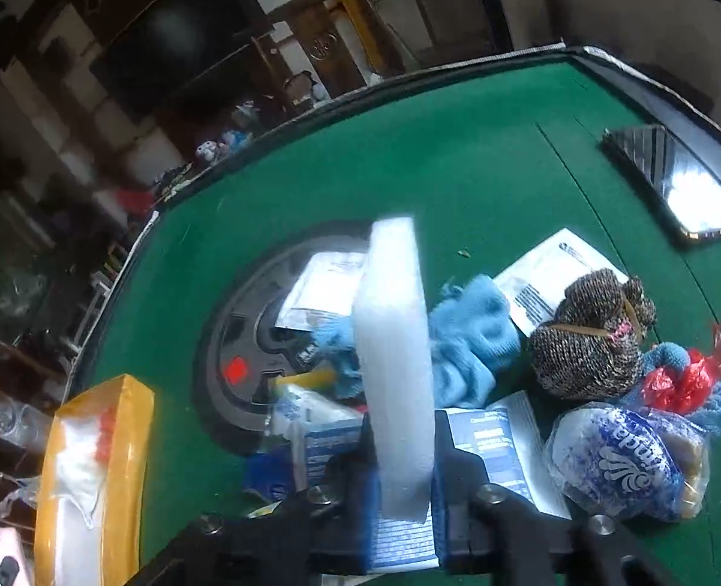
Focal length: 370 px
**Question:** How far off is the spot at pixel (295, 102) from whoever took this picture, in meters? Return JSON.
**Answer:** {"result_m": 2.054}

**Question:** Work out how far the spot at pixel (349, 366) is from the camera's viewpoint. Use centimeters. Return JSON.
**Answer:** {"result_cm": 19.2}

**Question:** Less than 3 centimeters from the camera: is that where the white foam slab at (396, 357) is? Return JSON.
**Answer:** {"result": false}

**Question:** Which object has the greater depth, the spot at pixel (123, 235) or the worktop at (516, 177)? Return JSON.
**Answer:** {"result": "spot at pixel (123, 235)"}

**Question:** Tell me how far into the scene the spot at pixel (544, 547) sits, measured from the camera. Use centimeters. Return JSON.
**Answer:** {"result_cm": 5.4}

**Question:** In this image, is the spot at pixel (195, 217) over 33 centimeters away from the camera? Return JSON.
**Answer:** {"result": true}

